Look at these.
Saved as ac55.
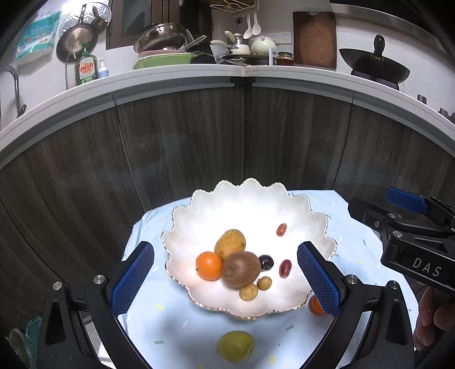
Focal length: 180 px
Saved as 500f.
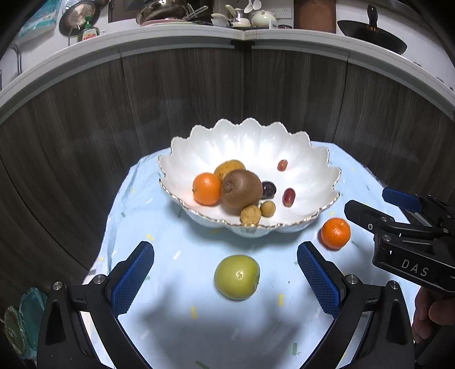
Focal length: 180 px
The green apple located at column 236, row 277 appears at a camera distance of 15 cm.
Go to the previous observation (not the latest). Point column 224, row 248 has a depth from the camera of 27 cm.
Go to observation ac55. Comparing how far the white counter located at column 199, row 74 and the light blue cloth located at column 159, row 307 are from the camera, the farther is the white counter.
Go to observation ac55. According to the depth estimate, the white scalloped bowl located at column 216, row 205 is 36 cm from the camera.
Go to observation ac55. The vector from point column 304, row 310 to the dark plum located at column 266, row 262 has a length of 11 cm.
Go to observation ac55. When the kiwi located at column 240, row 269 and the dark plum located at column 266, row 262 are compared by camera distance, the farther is the dark plum.
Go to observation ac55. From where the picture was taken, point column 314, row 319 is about 19 cm away.
